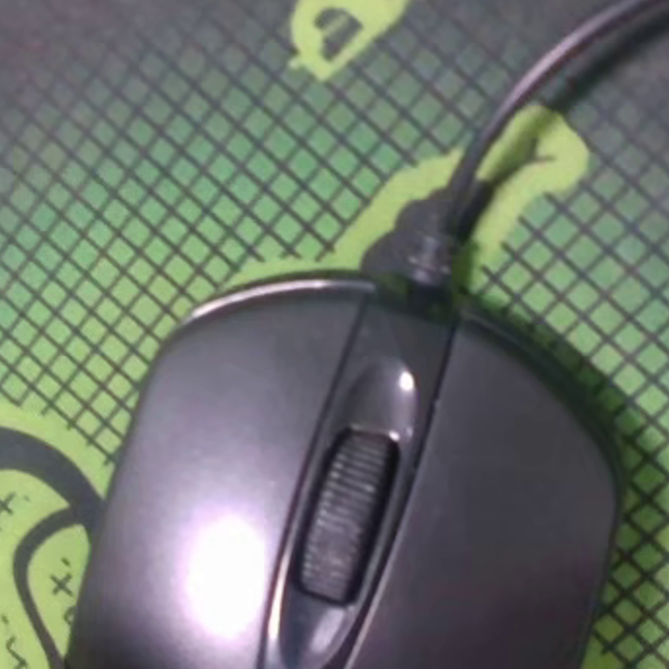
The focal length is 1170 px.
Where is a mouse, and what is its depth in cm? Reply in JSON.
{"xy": [341, 585], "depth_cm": 13.1}
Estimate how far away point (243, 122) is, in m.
0.15
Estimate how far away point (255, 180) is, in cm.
15.0
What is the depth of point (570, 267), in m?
0.14
